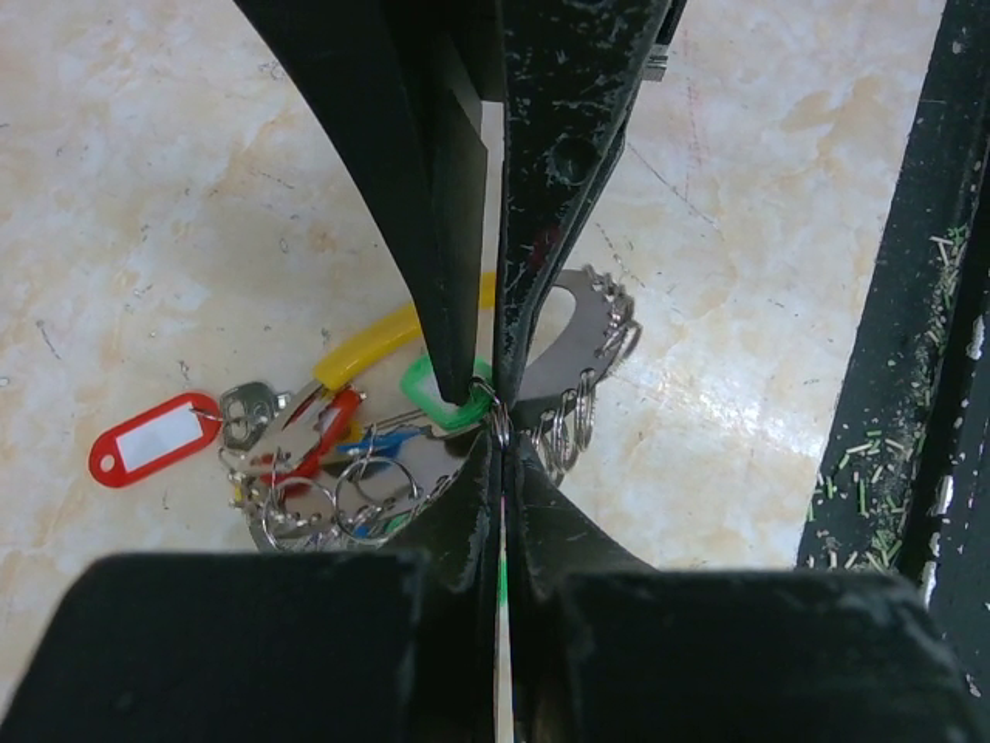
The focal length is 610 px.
To set a block down between the red tag located at (160,437) and the green tag located at (458,417) in the image, which side of the green tag located at (458,417) should it go on, left or right? -> left
Which word wrongly describes where the red tag located at (160,437) is relative to the yellow-tagged key located at (396,328), right or left? -> right
